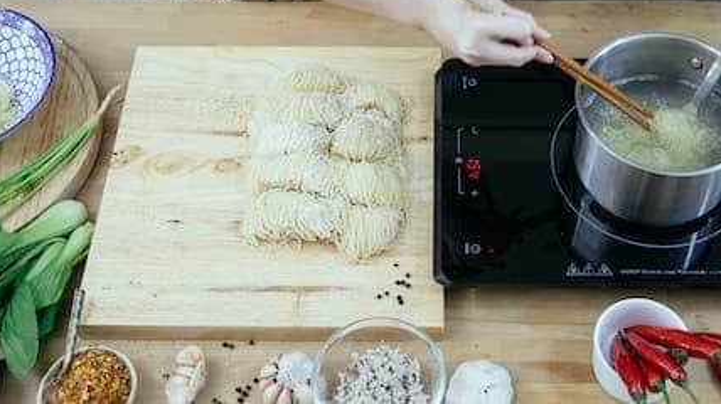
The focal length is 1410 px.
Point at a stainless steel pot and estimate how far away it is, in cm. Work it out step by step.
Position in the image: (642, 180)
Endpoints: (639, 223), (684, 36)
Span in the image = sqrt((684 - 639)^2 + (223 - 36)^2) = 192 px
True span ≈ 16.1 cm
Depth = focal length * true span / span in the image = 1410 * 16.1 / 192 = 118.2 cm
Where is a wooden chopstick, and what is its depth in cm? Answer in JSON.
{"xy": [550, 47], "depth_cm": 115.9}
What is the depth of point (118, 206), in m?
1.218
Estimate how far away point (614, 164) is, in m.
1.147
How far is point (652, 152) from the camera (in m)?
1.187
